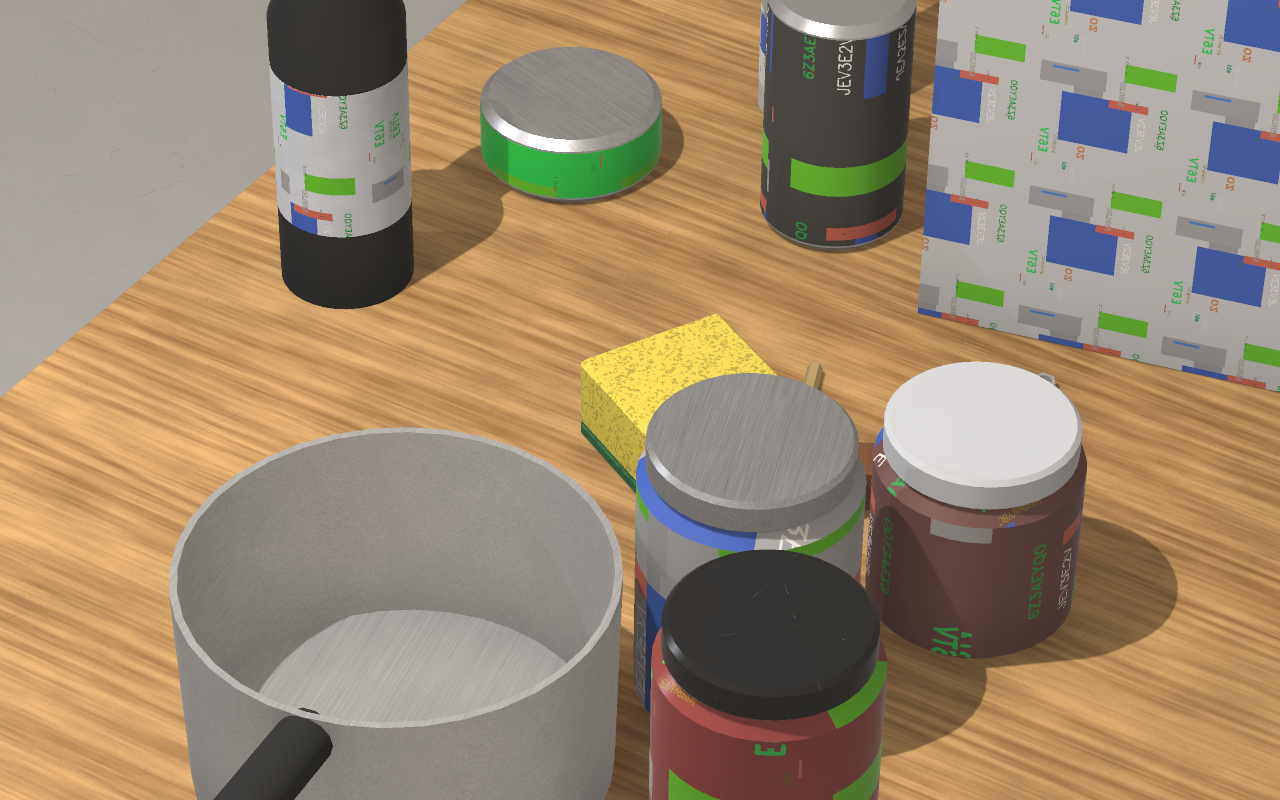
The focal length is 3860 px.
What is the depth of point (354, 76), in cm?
165.0
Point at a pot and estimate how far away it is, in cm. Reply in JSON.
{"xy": [399, 625], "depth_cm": 155.8}
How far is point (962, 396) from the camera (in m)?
1.533
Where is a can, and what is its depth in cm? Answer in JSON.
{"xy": [571, 124], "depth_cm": 178.0}
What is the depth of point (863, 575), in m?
1.591
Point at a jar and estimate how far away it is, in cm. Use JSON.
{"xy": [976, 510], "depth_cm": 150.2}
